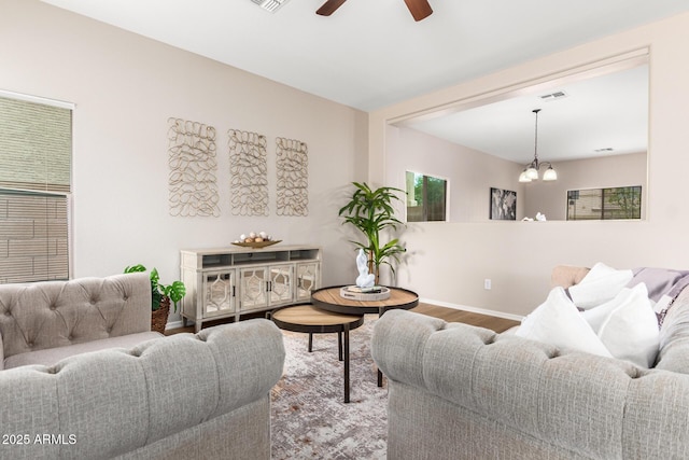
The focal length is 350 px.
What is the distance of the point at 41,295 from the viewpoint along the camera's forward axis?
1768mm

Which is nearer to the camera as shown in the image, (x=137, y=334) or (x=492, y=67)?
(x=137, y=334)

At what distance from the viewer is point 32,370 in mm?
734

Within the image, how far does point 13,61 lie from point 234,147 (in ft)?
5.97

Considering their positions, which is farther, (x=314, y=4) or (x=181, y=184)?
(x=181, y=184)

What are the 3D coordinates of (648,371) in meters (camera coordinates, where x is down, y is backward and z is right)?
(0.29, -0.73, 0.64)

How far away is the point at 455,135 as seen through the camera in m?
6.34

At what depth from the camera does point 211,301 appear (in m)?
3.34

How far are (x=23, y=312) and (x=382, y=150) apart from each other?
4.32 meters

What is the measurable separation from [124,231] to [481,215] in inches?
261

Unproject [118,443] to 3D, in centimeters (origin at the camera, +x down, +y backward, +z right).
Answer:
(44, -73, -47)

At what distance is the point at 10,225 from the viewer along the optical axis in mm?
2652

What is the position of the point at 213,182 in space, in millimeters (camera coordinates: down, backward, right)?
(-506, -3736, -1397)

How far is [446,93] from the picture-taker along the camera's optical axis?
435 cm

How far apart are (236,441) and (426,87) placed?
435 centimetres

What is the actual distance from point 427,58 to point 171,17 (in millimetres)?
2429

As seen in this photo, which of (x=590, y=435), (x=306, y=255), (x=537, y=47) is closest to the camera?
(x=590, y=435)

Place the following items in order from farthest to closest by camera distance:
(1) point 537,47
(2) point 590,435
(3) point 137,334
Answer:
(1) point 537,47
(3) point 137,334
(2) point 590,435

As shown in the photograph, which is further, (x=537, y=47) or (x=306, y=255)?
(x=306, y=255)

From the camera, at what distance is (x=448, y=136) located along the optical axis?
21.0 feet

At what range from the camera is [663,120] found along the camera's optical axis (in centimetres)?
294

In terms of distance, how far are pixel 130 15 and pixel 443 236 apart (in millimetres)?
4049

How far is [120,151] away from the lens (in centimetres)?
316
